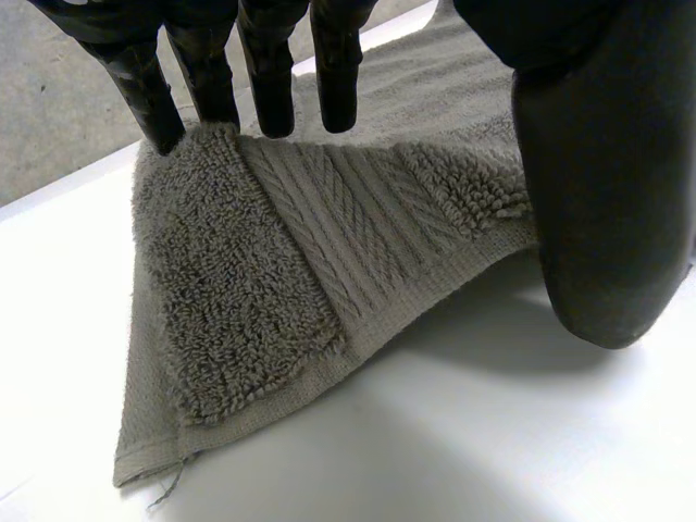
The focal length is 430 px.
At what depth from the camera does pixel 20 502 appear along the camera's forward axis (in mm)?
174

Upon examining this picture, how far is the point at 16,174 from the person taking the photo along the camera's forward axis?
52.3 centimetres

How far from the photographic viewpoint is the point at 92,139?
1.845ft

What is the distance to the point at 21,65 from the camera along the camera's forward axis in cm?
50.0

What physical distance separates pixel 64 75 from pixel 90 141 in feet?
0.27

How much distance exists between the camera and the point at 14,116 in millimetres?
508

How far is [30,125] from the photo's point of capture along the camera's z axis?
1.705 ft

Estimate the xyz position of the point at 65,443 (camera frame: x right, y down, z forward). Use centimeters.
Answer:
(-12.9, 8.2, 19.3)

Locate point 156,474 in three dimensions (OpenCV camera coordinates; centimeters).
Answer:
(-8.0, 8.7, 17.5)

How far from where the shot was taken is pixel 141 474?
174 mm

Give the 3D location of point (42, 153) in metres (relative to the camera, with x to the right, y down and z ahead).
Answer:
(-0.386, -0.140, 0.533)

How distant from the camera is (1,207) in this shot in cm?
52.0

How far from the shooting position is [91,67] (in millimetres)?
542
